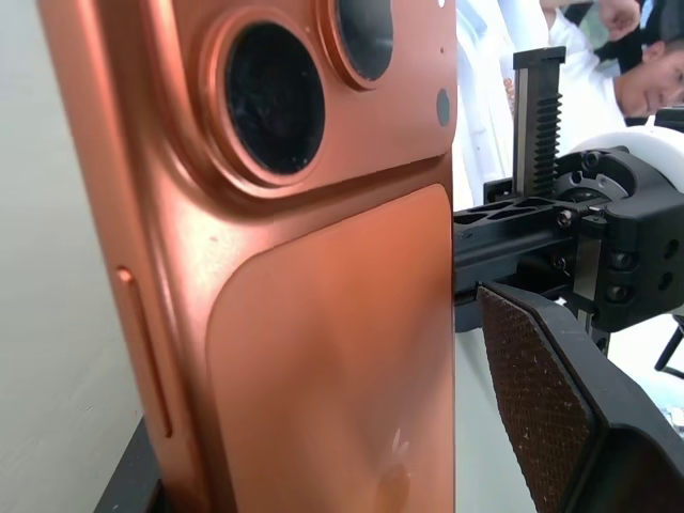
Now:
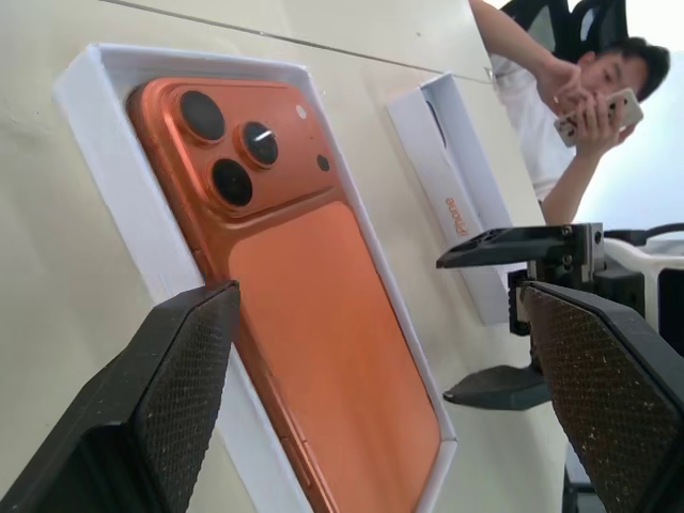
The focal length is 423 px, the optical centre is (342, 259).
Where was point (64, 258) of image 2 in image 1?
out of view
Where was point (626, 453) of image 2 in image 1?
on the gripper
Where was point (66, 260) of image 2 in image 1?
out of view
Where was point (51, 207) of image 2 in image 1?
out of view
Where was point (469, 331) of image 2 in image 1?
hidden
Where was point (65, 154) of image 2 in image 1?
out of view
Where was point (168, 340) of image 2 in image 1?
on the gripper
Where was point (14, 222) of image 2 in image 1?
out of view
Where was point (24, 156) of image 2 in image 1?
out of view
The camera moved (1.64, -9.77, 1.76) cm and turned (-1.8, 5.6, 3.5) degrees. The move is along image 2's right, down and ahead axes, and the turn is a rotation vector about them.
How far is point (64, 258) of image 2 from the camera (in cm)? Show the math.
In image 1: out of view, so can't triangulate
Depth: about 10.8 cm
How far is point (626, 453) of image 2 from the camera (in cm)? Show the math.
In image 1: it moves with the camera, so can't triangulate
Depth: about 6.4 cm
